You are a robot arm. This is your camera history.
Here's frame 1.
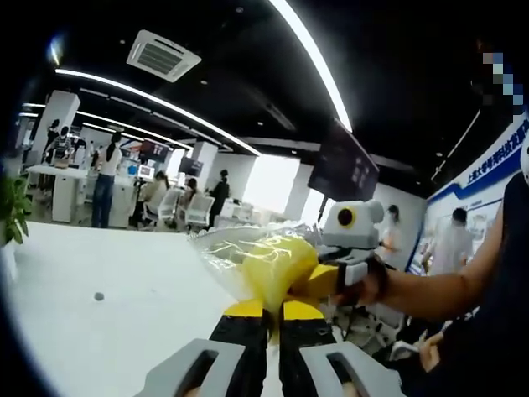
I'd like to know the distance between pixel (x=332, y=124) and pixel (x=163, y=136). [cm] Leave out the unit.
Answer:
635
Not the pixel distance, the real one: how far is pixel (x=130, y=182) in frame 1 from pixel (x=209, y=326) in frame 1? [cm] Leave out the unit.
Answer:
311
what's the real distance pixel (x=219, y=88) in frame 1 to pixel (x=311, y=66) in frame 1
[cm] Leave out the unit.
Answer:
167
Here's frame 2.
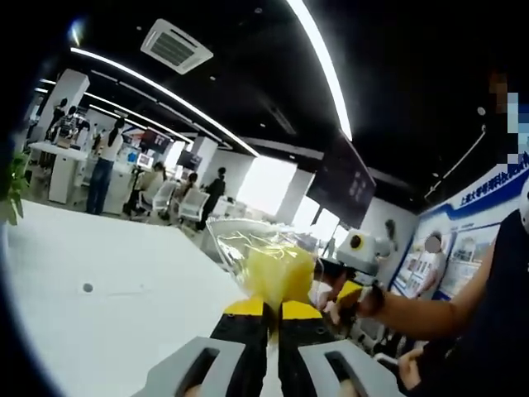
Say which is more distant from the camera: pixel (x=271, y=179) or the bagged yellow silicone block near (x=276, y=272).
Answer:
pixel (x=271, y=179)
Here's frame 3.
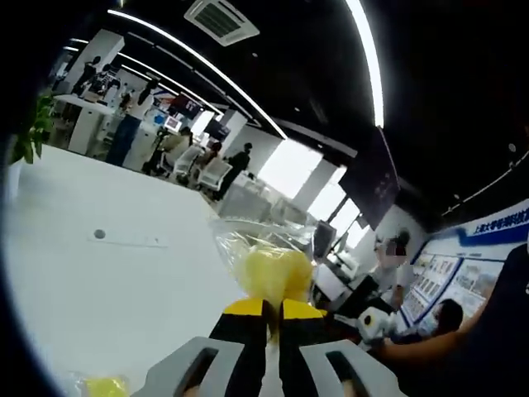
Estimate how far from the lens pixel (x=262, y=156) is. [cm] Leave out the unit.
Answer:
535
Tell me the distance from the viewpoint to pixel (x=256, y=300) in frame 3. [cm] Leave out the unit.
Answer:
10
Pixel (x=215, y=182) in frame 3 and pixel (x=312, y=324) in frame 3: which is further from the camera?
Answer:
pixel (x=215, y=182) in frame 3
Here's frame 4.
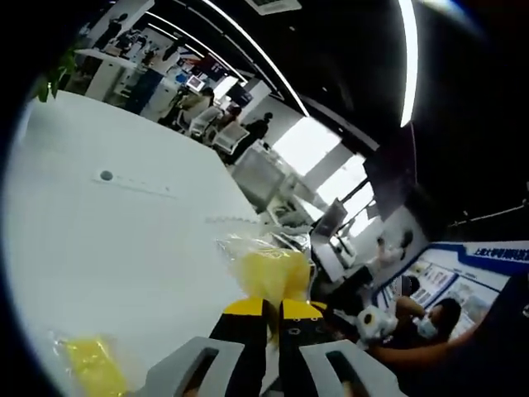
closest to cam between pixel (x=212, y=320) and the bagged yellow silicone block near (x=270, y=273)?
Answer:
bagged yellow silicone block near (x=270, y=273)
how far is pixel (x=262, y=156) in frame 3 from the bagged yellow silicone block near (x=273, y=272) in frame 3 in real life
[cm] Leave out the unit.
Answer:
558
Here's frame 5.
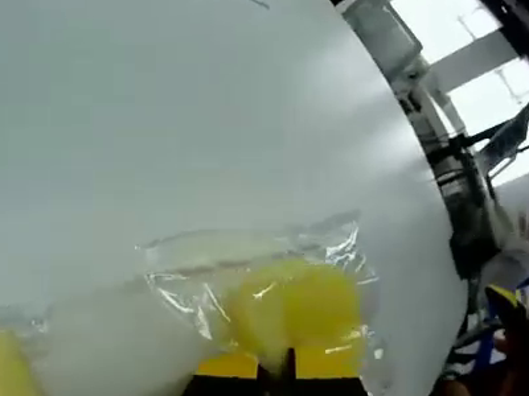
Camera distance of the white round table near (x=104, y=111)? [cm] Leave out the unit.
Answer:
13
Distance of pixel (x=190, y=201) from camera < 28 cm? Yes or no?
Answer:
yes
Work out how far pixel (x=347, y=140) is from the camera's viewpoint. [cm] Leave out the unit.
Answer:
30
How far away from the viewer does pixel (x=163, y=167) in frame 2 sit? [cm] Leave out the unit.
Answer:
228
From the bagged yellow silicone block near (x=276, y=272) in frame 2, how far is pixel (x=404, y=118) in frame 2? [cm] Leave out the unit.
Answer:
248
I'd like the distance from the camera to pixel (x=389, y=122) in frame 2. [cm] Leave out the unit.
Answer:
172
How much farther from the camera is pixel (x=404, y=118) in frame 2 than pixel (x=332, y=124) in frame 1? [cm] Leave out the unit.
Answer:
81
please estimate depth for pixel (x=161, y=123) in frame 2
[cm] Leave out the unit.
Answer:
452
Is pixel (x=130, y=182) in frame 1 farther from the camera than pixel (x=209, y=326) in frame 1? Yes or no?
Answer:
yes
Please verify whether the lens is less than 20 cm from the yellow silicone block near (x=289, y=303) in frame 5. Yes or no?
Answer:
yes
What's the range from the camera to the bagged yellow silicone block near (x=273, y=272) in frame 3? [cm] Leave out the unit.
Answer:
11
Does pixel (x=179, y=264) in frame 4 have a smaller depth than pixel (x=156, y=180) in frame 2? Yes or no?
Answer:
yes
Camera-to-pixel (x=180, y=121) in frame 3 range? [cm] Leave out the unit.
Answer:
253
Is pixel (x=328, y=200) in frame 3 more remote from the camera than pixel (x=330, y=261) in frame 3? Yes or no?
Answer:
yes
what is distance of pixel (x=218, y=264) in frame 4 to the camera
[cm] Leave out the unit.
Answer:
43
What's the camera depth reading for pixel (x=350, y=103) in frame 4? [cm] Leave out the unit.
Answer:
270
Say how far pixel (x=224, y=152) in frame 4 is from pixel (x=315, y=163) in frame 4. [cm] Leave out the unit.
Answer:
262
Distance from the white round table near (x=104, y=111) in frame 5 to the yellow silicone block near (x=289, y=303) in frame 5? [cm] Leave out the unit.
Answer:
14
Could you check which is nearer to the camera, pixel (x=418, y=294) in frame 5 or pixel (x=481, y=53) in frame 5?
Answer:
pixel (x=418, y=294) in frame 5
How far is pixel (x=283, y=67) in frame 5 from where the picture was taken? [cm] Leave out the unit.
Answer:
28
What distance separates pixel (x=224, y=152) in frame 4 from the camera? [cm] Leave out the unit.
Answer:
293
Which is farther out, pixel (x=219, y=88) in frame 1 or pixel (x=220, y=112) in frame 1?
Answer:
pixel (x=220, y=112) in frame 1
